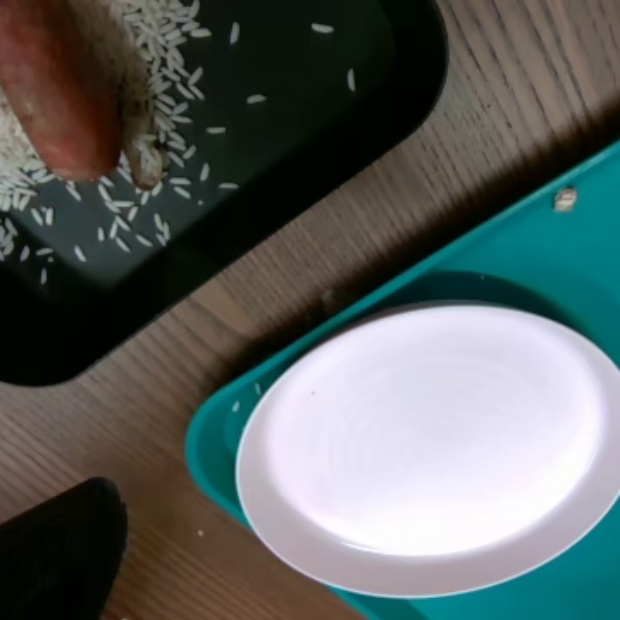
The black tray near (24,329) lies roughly 17.7 cm from the fingertips.
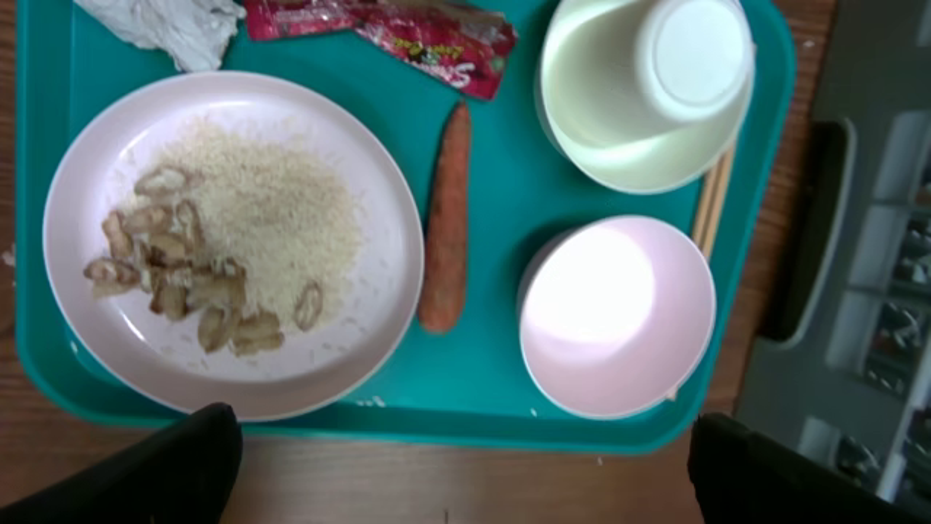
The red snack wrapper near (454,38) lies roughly 21.0 cm from the fingertips.
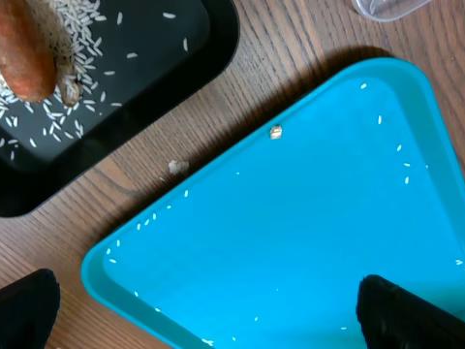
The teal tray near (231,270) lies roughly 20.3 cm from the fingertips.
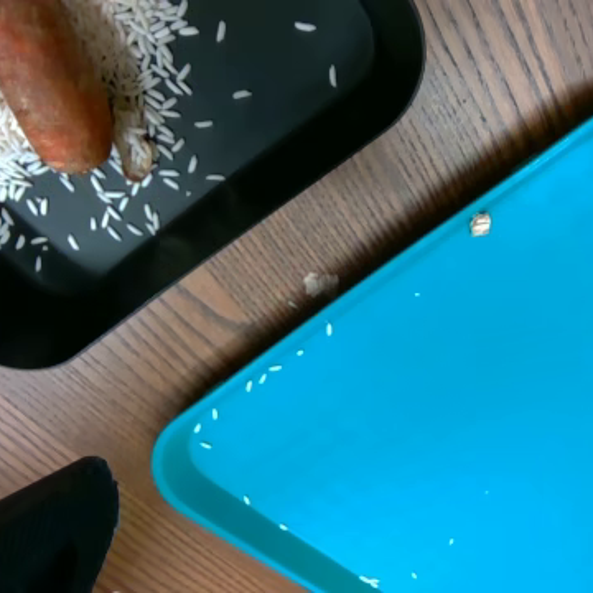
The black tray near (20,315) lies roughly 17.6 cm from the fingertips.
